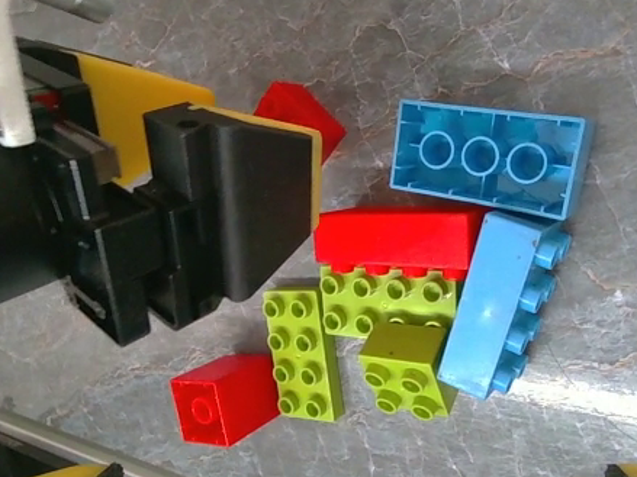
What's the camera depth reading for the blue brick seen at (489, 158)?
The camera is 0.194m from the blue brick seen at (489, 158).
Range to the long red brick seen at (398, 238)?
0.202m from the camera.
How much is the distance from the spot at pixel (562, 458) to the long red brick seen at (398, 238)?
It comes to 0.108m.
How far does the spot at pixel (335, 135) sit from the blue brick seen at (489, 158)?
Roughly 0.071m in a straight line.
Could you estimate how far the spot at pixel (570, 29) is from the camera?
Close to 0.188m.
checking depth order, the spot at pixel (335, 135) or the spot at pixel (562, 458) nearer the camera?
The spot at pixel (562, 458) is in front.
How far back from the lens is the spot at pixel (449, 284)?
0.214m from the camera.
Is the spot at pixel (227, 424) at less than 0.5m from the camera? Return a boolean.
true
